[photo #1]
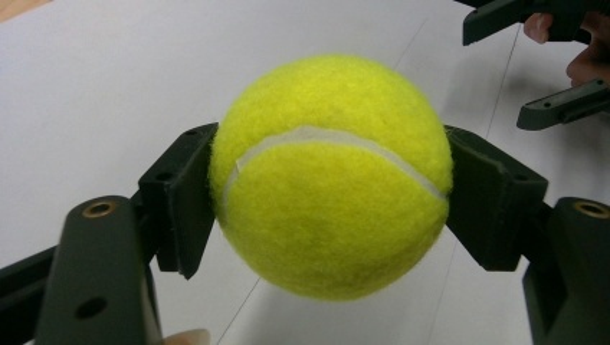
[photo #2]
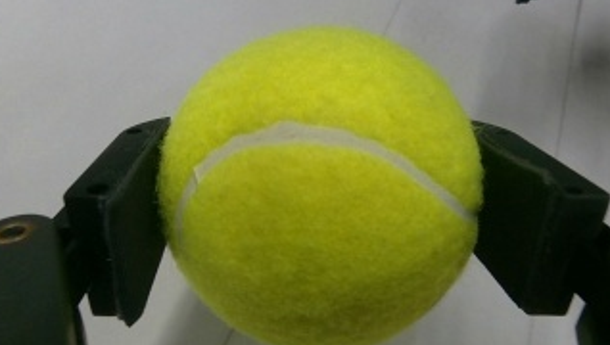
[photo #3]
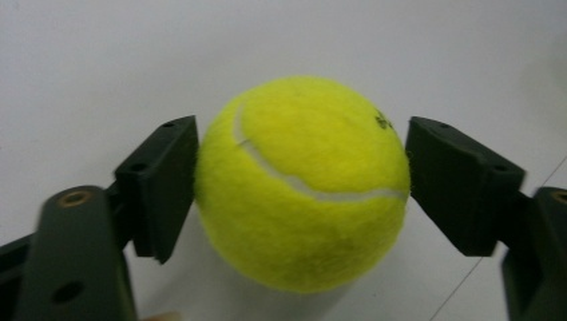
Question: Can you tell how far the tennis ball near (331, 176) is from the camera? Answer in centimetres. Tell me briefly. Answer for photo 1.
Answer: It's about 5.5 centimeters away.

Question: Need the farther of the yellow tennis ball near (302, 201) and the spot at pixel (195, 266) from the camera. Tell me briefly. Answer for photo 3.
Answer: The spot at pixel (195, 266).

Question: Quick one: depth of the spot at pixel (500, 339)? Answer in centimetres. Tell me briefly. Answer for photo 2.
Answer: It's roughly 14.2 centimeters from the lens.

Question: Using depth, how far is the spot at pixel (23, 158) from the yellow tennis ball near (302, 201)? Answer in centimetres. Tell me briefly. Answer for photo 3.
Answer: Estimated: 12.1 centimeters.

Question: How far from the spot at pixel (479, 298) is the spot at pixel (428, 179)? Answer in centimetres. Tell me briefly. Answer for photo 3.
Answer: The distance is about 6.8 centimeters.

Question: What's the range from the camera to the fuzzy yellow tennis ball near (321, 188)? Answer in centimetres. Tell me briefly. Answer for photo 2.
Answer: Roughly 5.6 centimeters.

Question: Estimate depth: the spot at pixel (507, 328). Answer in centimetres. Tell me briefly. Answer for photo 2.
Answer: Its depth is about 14.5 centimeters.

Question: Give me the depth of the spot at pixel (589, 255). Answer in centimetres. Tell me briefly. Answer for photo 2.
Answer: 7.3 centimeters, roughly.

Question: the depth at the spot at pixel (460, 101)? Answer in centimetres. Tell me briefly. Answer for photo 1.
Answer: The spot at pixel (460, 101) sits about 27.2 centimeters away.

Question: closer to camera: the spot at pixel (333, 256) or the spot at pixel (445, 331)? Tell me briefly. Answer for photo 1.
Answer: The spot at pixel (333, 256), I think.

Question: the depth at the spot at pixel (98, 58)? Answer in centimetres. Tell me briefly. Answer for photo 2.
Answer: Close to 16.7 centimeters.

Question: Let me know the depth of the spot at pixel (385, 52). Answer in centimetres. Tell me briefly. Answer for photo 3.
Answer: I'd say 16.7 centimeters.

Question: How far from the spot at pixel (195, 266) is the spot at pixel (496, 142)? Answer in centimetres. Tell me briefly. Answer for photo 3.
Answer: roughly 16.2 centimeters

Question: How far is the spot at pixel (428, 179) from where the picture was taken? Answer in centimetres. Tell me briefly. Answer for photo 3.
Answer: 9.2 centimeters or so.

